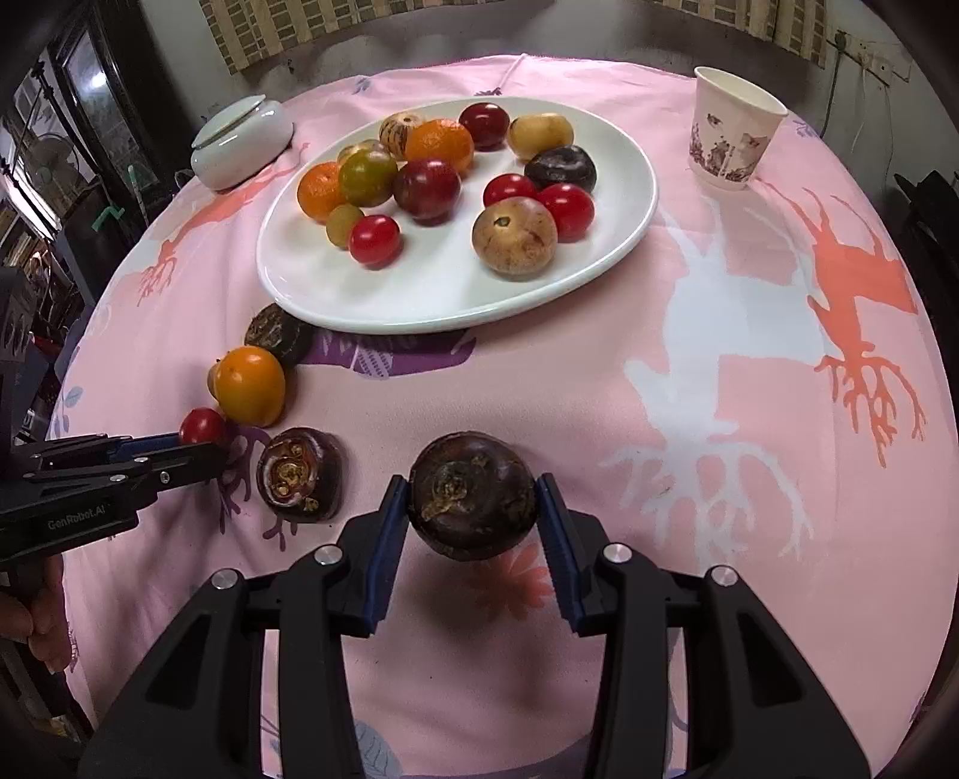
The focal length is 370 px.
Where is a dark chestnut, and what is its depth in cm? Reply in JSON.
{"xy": [471, 496], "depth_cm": 10.7}
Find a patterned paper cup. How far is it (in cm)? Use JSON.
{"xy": [720, 125], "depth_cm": 15.7}
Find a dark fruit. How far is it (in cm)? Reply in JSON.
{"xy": [564, 163], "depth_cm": 18.8}
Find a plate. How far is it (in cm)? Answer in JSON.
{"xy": [437, 285], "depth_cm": 18.8}
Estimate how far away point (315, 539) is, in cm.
14.7
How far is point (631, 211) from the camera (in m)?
0.17
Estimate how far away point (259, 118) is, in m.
0.28
